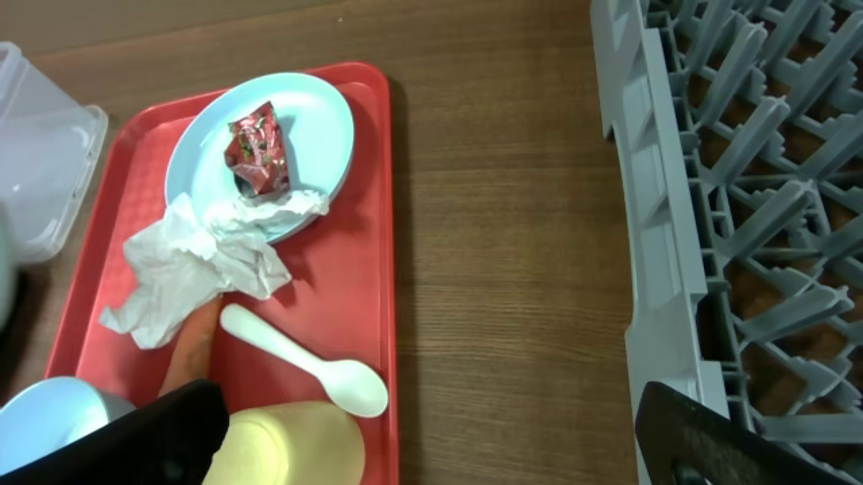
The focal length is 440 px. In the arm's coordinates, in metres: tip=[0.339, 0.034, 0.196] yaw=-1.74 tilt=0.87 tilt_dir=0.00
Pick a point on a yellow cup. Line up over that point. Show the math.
Yellow cup: at (291, 445)
Going straight down, the gripper lands at: (490, 426)
Offset right in the image ≈ -0.095 m
Offset up in the image ≈ -0.011 m
Image right, in the arm's axes = (cos(yaw), sin(yaw)) = (cos(-1.74), sin(-1.74)) = (-0.168, -0.986)
Image up, in the arm's axes = (-sin(yaw), cos(yaw)) = (0.986, -0.168)
Move = offset right * image right + offset up * image up = -0.095 * (-0.168, -0.986) + (-0.011) * (0.986, -0.168) = (0.005, 0.096) m
Goal = tip + move = (0.339, 0.034) + (0.005, 0.096) = (0.344, 0.130) m
Distance to move = sqrt(0.005^2 + 0.096^2) = 0.096 m
Lined up already (within 0.02 m)? 0.096 >= 0.02, so no
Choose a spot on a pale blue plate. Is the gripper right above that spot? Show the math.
Pale blue plate: at (313, 109)
Going straight down, the gripper lands at: (490, 426)
Offset right in the image ≈ -0.149 m
Offset up in the image ≈ 0.271 m
Image right, in the arm's axes = (cos(yaw), sin(yaw)) = (cos(-1.74), sin(-1.74)) = (-0.168, -0.986)
Image up, in the arm's axes = (-sin(yaw), cos(yaw)) = (0.986, -0.168)
Move = offset right * image right + offset up * image up = -0.149 * (-0.168, -0.986) + 0.271 * (0.986, -0.168) = (0.292, 0.101) m
Goal = tip + move = (0.339, 0.034) + (0.292, 0.101) = (0.631, 0.135) m
Distance to move = sqrt(0.292^2 + 0.101^2) = 0.309 m
Lined up (within 0.02 m)? 0.309 >= 0.02, so no
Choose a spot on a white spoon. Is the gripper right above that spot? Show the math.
White spoon: at (355, 388)
Going straight down, the gripper lands at: (490, 426)
Offset right in the image ≈ -0.088 m
Offset up in the image ≈ 0.022 m
Image right, in the arm's axes = (cos(yaw), sin(yaw)) = (cos(-1.74), sin(-1.74)) = (-0.168, -0.986)
Image up, in the arm's axes = (-sin(yaw), cos(yaw)) = (0.986, -0.168)
Move = offset right * image right + offset up * image up = -0.088 * (-0.168, -0.986) + 0.022 * (0.986, -0.168) = (0.036, 0.083) m
Goal = tip + move = (0.339, 0.034) + (0.036, 0.083) = (0.375, 0.117) m
Distance to move = sqrt(0.036^2 + 0.083^2) = 0.090 m
Lined up (within 0.02 m)? 0.090 >= 0.02, so no
